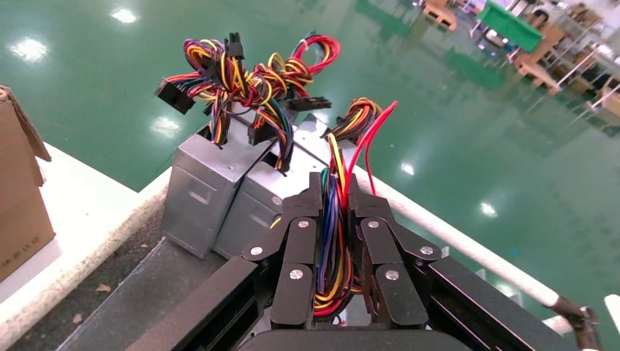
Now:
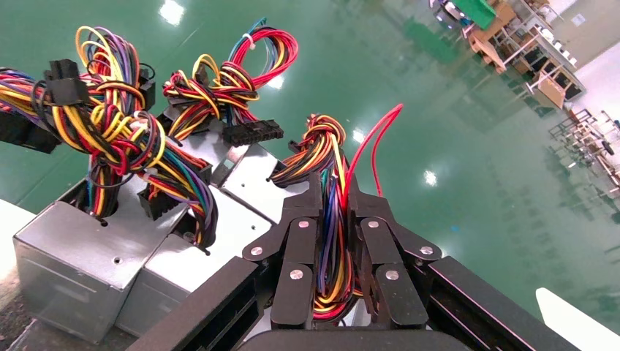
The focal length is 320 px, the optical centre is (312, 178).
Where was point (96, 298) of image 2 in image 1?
[215, 197]
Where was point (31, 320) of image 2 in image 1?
[162, 238]
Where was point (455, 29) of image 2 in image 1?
[499, 55]
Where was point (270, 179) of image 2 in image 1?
[322, 137]
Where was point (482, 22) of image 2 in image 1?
[527, 45]
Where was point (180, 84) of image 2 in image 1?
[261, 70]
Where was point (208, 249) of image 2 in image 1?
[285, 173]
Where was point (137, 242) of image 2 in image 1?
[240, 160]
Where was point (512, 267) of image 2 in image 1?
[595, 296]
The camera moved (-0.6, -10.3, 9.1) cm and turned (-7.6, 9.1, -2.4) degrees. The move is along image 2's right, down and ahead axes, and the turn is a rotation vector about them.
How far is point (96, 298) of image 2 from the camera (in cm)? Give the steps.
Same point in image 1: (215, 197)
Lens distortion: small
Corrected for the turn = (215, 197) rotated by (7.6, -9.1, 2.4) degrees = (156, 149)
Disparity in y = 149 − 298 = -149 px
Pixels from centre = 149 − 178 = -29 px
Depth = (focal length × move down − pixels from centre × move ahead) ÷ disparity = (320 × (-10.3) − (-29) × 9.1) ÷ (-149) = (-3296 − (-263.9)) ÷ (-149) = -3032.1 ÷ (-149) = 20.3 cm
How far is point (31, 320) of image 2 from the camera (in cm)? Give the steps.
Same point in image 1: (162, 238)
Lens distortion: small
Corrected for the turn = (162, 238) rotated by (7.6, -9.1, 2.4) degrees = (96, 190)
Disparity in y = 190 − 320 = -130 px
Pixels from centre = 190 − 178 = 12 px
Depth = (focal length × move down − pixels from centre × move ahead) ÷ disparity = (320 × (-10.3) − 12 × 9.1) ÷ (-130) = (-3296 − 109.2) ÷ (-130) = -3405.2 ÷ (-130) = 26.2 cm
